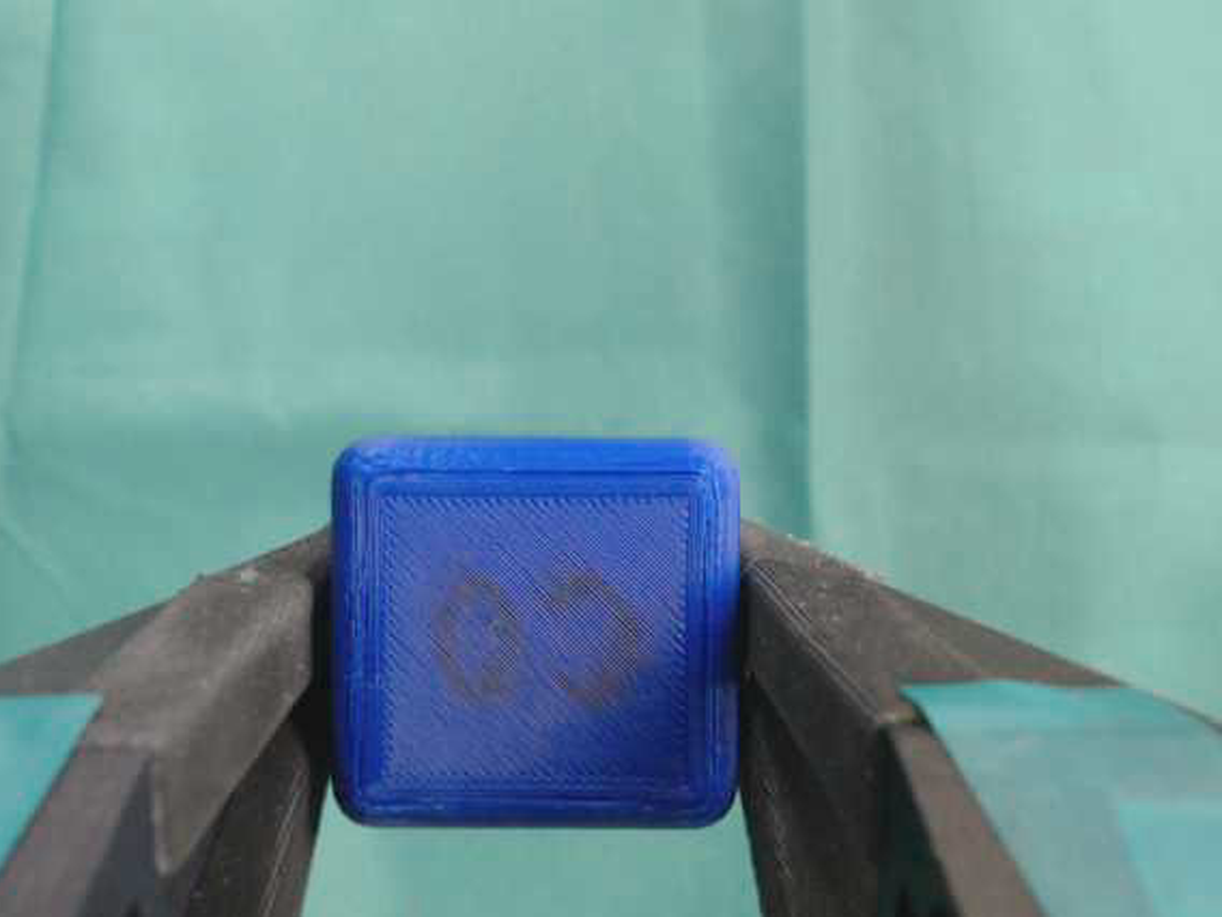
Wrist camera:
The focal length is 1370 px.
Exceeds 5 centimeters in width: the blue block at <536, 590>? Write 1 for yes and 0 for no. 0
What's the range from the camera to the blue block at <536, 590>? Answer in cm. 13.4 centimeters
